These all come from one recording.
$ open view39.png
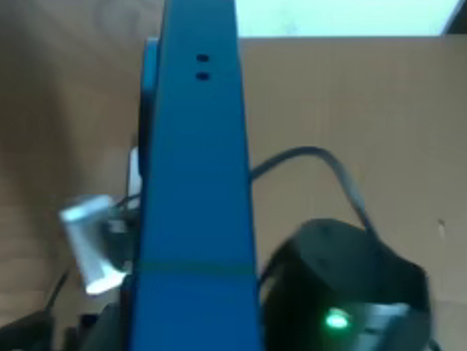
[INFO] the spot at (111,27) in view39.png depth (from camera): 61.6 cm
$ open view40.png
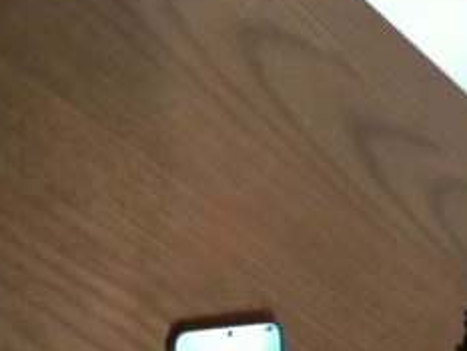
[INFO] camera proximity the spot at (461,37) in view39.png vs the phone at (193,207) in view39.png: The phone at (193,207) in view39.png
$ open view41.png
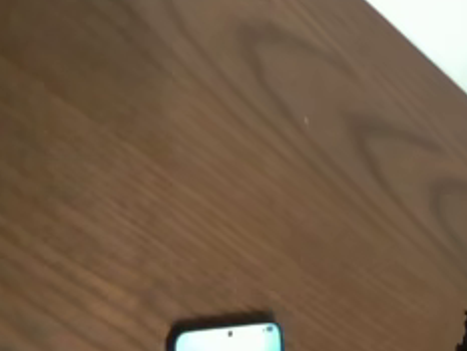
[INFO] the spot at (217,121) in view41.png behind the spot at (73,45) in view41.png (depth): 5.4 cm
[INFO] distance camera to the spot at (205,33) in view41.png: 40.6 cm
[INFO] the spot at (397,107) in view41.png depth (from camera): 50.8 cm
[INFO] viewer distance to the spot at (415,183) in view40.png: 50.7 cm
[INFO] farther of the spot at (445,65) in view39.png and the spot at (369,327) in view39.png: The spot at (445,65) in view39.png
